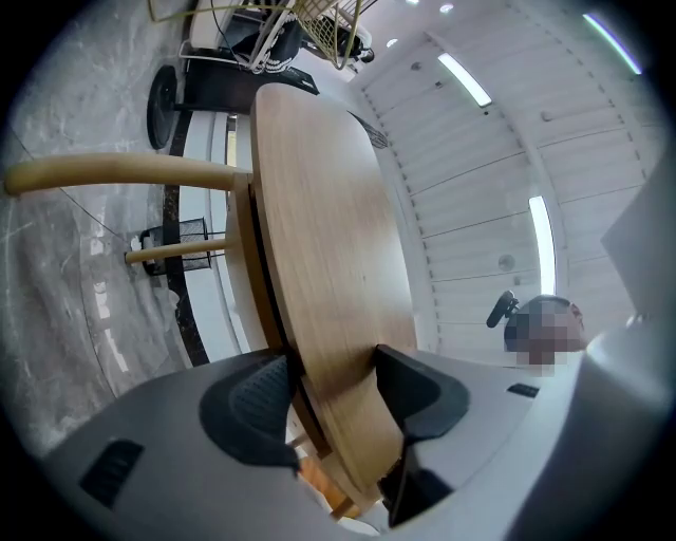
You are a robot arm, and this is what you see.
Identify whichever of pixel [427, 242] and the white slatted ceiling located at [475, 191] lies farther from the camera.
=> pixel [427, 242]
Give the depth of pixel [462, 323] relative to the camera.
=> about 2.03 meters
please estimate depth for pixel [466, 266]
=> about 1.87 meters
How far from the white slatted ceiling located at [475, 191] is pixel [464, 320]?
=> about 1.83 meters
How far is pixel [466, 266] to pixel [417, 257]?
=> about 0.70 meters
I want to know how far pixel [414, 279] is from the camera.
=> about 2.23 meters
